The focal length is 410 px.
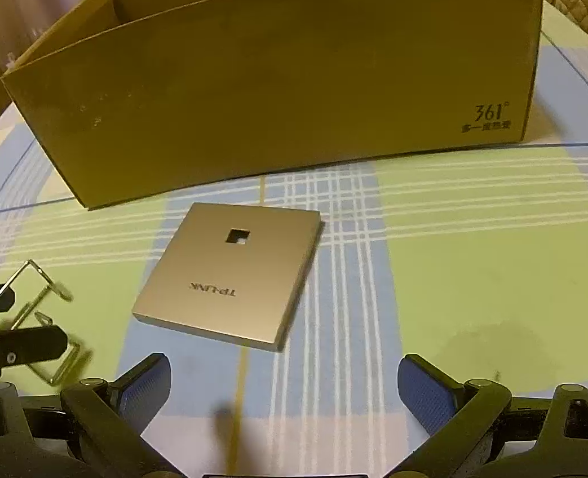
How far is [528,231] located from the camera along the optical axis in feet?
0.719

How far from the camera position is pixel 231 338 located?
203 millimetres

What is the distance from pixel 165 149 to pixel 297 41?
0.370 feet

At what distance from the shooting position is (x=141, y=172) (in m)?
0.281

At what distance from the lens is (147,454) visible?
6.3cm

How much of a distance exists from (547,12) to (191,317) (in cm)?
56.6

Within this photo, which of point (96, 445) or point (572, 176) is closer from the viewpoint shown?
point (96, 445)

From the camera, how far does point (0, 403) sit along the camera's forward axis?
6.8 centimetres

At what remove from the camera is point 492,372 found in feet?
0.562

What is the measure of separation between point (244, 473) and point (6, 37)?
1910mm

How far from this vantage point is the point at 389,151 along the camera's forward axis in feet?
0.902

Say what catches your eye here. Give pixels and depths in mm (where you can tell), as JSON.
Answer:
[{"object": "open cardboard box", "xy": [286, 94], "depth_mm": 239}, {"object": "wire rack", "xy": [49, 279]}, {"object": "flat grey TP-Link panel", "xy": [229, 286], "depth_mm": 221}]

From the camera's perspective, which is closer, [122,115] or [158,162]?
[122,115]

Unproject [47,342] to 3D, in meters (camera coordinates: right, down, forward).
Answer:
(-0.126, 0.052, 0.186)

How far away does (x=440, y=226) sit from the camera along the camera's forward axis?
0.234 m

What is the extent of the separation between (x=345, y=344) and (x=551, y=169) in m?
0.188

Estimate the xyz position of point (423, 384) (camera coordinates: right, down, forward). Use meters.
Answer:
(0.037, 0.041, 0.110)

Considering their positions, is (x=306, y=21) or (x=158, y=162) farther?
(x=158, y=162)
